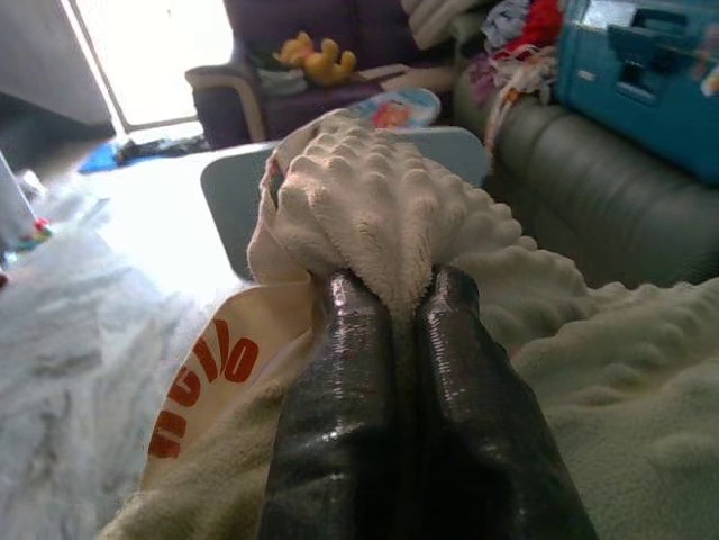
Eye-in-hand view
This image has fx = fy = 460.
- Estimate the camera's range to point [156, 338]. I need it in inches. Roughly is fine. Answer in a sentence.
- Point [156, 338] has a depth from the camera of 48 in.
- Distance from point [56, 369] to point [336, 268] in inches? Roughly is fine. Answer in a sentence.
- The actual distance between point [336, 268] and point [56, 369] is close to 53 in.
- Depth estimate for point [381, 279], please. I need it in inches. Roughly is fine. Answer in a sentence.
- The camera's distance to point [381, 279] comes out to 3 in.
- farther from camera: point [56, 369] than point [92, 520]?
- yep
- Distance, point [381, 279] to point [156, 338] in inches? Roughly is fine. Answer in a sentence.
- The Euclidean distance from point [381, 279] to point [156, 338] measures 51 in.
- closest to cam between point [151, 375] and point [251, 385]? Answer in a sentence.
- Of point [151, 375] and point [251, 385], the one in front from the camera's view is point [251, 385].
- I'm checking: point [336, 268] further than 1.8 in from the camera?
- yep
